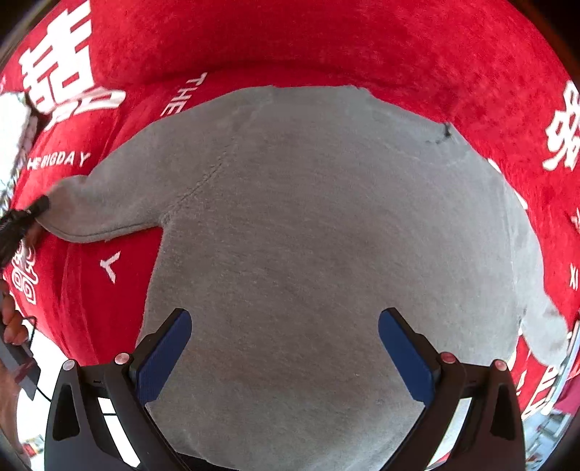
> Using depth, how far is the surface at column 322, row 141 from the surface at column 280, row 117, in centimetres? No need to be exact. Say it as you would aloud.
Five centimetres
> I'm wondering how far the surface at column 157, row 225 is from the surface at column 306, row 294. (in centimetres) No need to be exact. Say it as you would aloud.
Fifteen centimetres
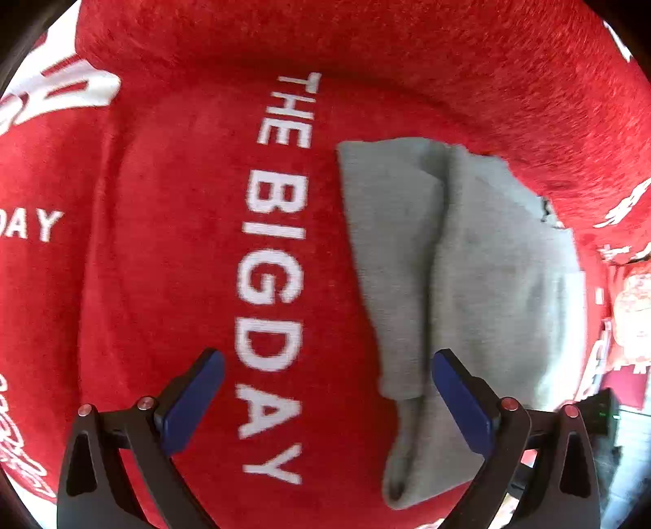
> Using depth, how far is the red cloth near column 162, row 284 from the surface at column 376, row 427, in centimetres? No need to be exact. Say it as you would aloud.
Seventeen centimetres
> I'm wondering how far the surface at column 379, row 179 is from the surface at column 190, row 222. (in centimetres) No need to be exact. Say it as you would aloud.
Thirteen centimetres
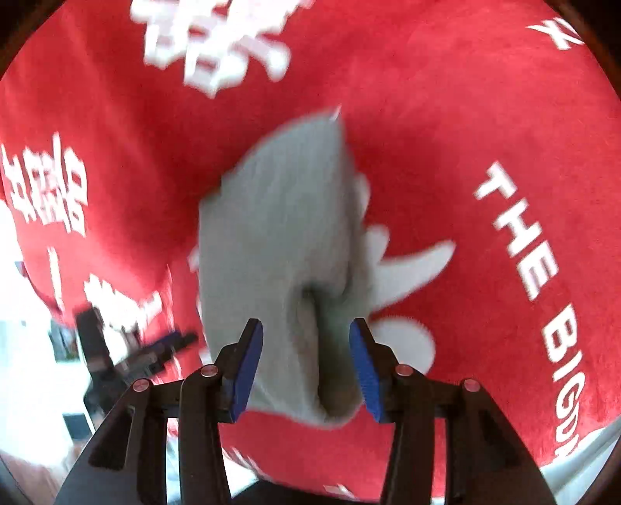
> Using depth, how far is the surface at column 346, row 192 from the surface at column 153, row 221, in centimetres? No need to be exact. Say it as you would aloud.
Twenty-nine centimetres
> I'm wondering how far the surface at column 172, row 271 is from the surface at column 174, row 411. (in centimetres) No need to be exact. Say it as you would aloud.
Forty-six centimetres
